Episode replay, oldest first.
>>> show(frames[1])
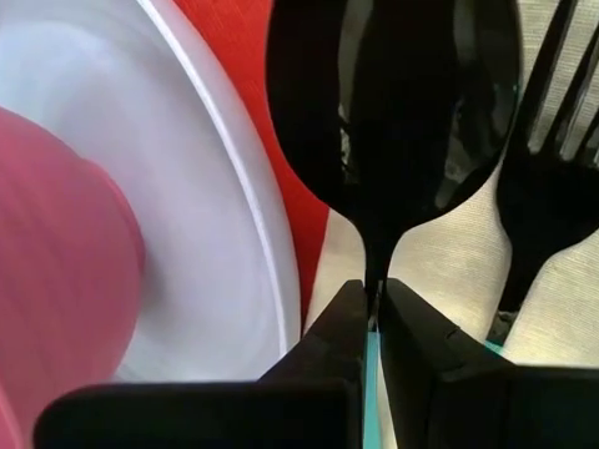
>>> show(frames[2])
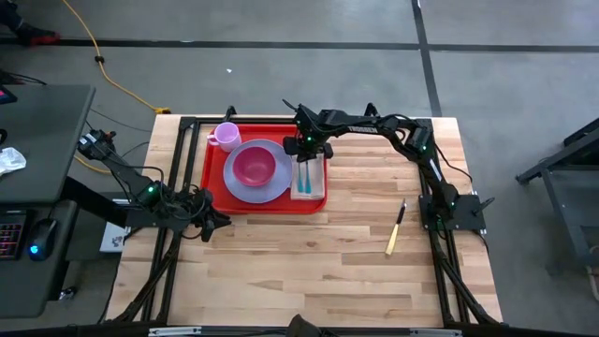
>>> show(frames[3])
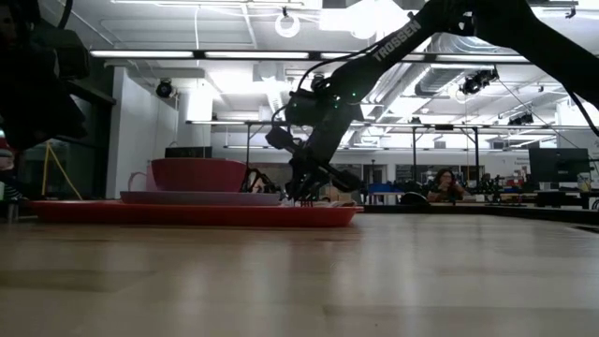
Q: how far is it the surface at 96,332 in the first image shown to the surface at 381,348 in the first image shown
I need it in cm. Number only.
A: 10.7
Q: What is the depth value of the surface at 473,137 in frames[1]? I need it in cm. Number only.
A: 8.3
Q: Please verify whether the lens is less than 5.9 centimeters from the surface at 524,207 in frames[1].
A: No.
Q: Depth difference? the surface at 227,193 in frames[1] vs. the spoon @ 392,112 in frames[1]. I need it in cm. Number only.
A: 7.3
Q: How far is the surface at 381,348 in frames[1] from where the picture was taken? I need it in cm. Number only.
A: 9.0
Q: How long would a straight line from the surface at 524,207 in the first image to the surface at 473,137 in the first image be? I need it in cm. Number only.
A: 2.6
